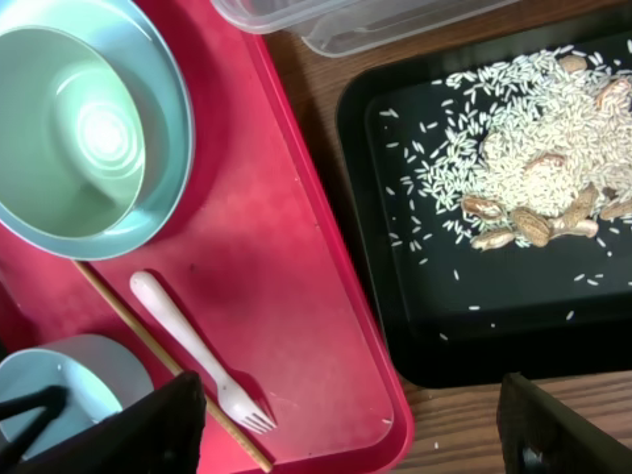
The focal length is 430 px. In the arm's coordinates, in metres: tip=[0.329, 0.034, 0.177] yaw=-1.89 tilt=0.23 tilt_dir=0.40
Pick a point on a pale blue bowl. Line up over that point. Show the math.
Pale blue bowl: pixel (109, 24)
Going straight down, the gripper lands at: (395, 217)
Gap right in the picture ≈ -0.174 m
Gap up in the picture ≈ 0.116 m
Picture right, in the arm's axes = (cos(yaw), sin(yaw)) = (cos(-1.89), sin(-1.89)) = (-0.314, -0.949)
Picture up, in the arm's axes = (-sin(yaw), cos(yaw)) = (0.949, -0.314)
Move = gap right * picture right + gap up * picture up = -0.174 * (-0.314, -0.949) + 0.116 * (0.949, -0.314) = (0.165, 0.129) m
Target = tip + move = (0.329, 0.034) + (0.165, 0.129) = (0.494, 0.163) m
Distance to move = sqrt(0.165^2 + 0.129^2) = 0.209 m
Lined up to begin with (within 0.02 m)? 0.209 >= 0.02, so no
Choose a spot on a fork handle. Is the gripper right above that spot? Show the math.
Fork handle: pixel (150, 294)
Going straight down, the gripper lands at: (395, 217)
Gap right in the picture ≈ -0.176 m
Gap up in the picture ≈ -0.062 m
Picture right, in the arm's axes = (cos(yaw), sin(yaw)) = (cos(-1.89), sin(-1.89)) = (-0.314, -0.949)
Picture up, in the arm's axes = (-sin(yaw), cos(yaw)) = (0.949, -0.314)
Move = gap right * picture right + gap up * picture up = -0.176 * (-0.314, -0.949) + (-0.062) * (0.949, -0.314) = (-0.004, 0.186) m
Target = tip + move = (0.329, 0.034) + (-0.004, 0.186) = (0.325, 0.220) m
Distance to move = sqrt((-0.004)^2 + 0.186^2) = 0.186 m
Lined up (within 0.02 m)? 0.186 >= 0.02, so no
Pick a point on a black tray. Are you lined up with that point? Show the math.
Black tray: pixel (631, 331)
Going straight down, the gripper lands at: (395, 217)
Gap right in the picture ≈ 0.147 m
Gap up in the picture ≈ -0.065 m
Picture right, in the arm's axes = (cos(yaw), sin(yaw)) = (cos(-1.89), sin(-1.89)) = (-0.314, -0.949)
Picture up, in the arm's axes = (-sin(yaw), cos(yaw)) = (0.949, -0.314)
Move = gap right * picture right + gap up * picture up = 0.147 * (-0.314, -0.949) + (-0.065) * (0.949, -0.314) = (-0.108, -0.119) m
Target = tip + move = (0.329, 0.034) + (-0.108, -0.119) = (0.221, -0.085) m
Distance to move = sqrt((-0.108)^2 + (-0.119)^2) = 0.161 m
Lined up (within 0.02 m)? 0.161 >= 0.02, so no
